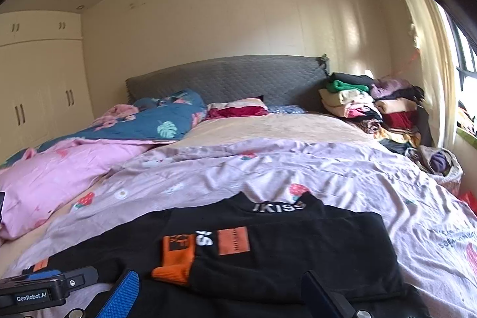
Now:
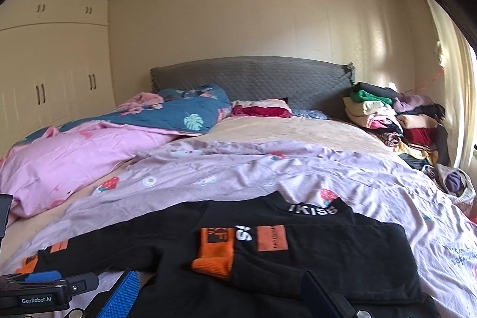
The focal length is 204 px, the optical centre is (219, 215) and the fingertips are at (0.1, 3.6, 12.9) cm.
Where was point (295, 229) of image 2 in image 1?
[258, 229]
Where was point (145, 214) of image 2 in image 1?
[115, 227]
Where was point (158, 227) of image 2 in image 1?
[124, 239]
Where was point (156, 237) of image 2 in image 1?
[122, 248]
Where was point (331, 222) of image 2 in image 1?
[298, 218]
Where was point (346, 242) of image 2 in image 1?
[314, 237]
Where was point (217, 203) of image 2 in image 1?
[180, 210]
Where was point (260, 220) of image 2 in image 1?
[223, 223]
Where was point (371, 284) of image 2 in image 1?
[342, 281]
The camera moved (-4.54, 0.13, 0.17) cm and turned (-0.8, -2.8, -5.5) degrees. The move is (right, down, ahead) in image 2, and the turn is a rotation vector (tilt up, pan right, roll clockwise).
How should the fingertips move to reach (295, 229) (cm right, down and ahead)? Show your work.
Match in image 1: (258, 229)
Lens distortion: too large to triangulate
Depth by eye ~ 29.3 cm
Right of the camera ~ 11.5 cm
Down from the camera ~ 2.1 cm
Offset = (right, down, depth) - fingertips = (11.5, 2.1, 29.3) - (0.1, 3.6, 12.9) = (11.4, -1.5, 16.4) cm
Between the fingers? no
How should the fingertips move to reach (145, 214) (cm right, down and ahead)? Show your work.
Match in image 1: (115, 227)
Lens distortion: too large to triangulate
Depth by eye ~ 34.9 cm
Right of the camera ~ -13.2 cm
Down from the camera ~ -0.2 cm
Offset = (right, down, depth) - fingertips = (-13.2, -0.2, 34.9) - (0.1, 3.6, 12.9) = (-13.3, -3.8, 22.0) cm
Between the fingers? no
